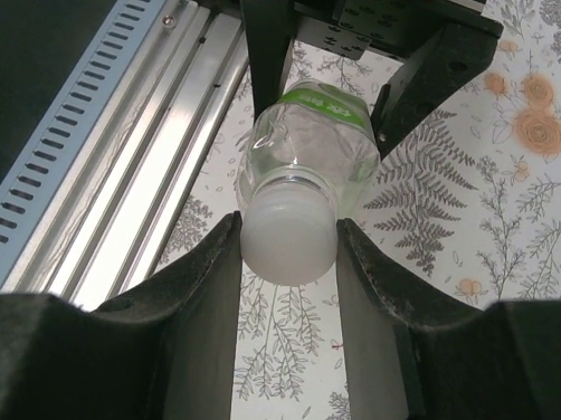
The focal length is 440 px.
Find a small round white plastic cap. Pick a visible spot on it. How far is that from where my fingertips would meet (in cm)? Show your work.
Where the fingertips would meet: pixel (290, 228), depth ≈ 14.9 cm
Small round white plastic cap: pixel (289, 218), depth ≈ 13.6 cm
Ahead = object depth − fingertip depth = 13.6 − 14.9 = -1.3 cm
Right of the fingertips ≈ 0.0 cm
Down from the fingertips ≈ -0.5 cm
Distance = √(ahead² + right² + down²) = √((-1.3)² + 0.0² + (-0.5)²) = 1.4 cm
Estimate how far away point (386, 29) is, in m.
0.19
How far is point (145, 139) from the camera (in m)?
0.35
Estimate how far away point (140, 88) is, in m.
0.36
